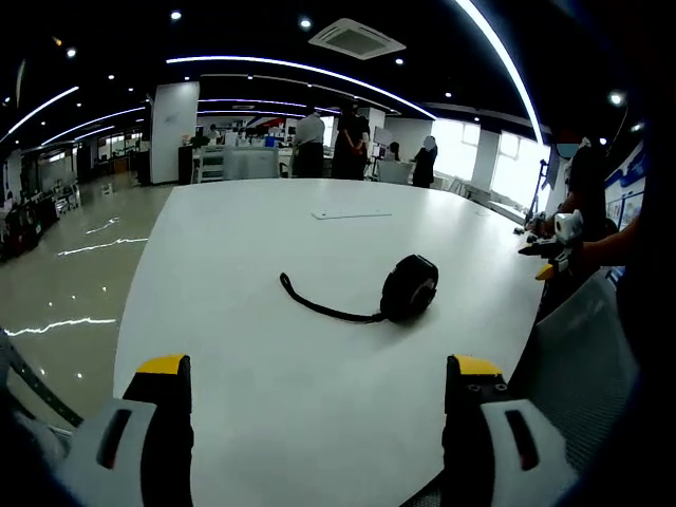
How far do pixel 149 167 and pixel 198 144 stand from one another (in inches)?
93.33

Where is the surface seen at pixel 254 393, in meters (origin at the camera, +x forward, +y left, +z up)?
(0.177, 0.073, -0.130)

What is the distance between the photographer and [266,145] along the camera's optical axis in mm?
4904

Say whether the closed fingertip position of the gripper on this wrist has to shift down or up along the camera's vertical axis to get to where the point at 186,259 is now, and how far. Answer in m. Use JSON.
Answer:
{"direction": "up", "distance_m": 0.056}

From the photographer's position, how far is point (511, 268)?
53.3cm

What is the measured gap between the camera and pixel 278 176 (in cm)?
164.5

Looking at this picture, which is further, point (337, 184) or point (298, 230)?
point (337, 184)

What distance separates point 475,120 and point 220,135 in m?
6.71

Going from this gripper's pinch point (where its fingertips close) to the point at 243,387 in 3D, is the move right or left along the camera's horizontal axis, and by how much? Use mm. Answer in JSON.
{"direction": "left", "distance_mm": 88}

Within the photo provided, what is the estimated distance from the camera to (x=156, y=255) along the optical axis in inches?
13.52

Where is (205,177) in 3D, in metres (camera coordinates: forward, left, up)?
(2.447, 1.614, 1.038)

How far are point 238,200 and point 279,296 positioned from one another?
20.48 inches

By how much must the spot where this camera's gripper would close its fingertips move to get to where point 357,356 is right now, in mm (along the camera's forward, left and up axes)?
(122, -28, -54)

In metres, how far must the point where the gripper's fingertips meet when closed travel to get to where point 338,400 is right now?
0.11

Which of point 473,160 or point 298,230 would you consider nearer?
point 298,230

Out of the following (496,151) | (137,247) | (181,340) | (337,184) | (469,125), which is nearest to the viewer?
(181,340)

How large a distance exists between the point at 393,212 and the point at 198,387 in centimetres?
79.3

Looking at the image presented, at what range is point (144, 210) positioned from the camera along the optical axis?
2.50 metres

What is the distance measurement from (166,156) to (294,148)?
3357mm

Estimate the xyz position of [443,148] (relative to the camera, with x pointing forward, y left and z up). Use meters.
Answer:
(5.263, -3.250, 3.145)

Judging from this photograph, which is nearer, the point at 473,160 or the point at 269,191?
the point at 269,191

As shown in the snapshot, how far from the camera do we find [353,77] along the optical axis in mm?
3458

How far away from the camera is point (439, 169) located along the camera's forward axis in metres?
5.54

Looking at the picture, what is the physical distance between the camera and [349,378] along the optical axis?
210mm

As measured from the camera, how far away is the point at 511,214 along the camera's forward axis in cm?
217.8

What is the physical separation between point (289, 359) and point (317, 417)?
7.3cm

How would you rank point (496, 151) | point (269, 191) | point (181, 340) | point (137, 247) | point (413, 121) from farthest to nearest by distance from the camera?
point (413, 121), point (496, 151), point (137, 247), point (269, 191), point (181, 340)
